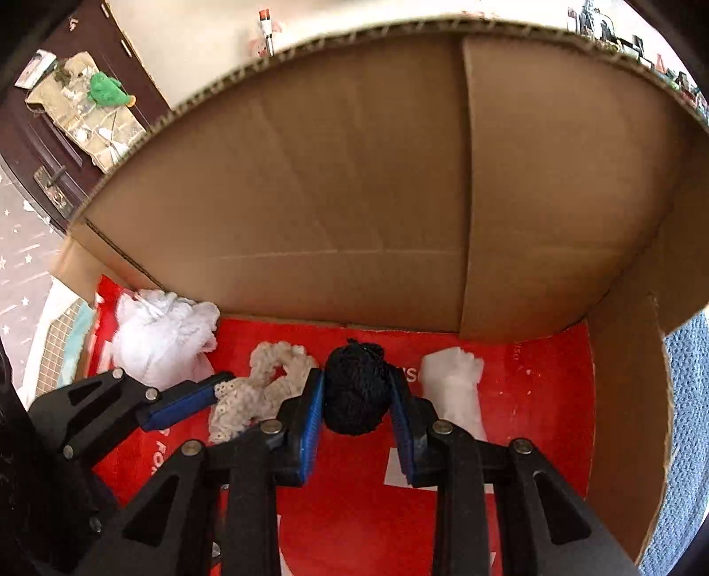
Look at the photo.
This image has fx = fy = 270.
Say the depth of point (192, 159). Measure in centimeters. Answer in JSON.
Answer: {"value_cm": 6.5}
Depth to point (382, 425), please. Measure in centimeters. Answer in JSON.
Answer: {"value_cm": 13.3}
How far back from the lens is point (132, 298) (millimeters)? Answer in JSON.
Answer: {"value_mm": 147}
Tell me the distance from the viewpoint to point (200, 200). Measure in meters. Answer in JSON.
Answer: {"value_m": 0.082}
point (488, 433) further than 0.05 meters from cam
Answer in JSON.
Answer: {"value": true}
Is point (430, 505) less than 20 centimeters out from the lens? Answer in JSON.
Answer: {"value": true}
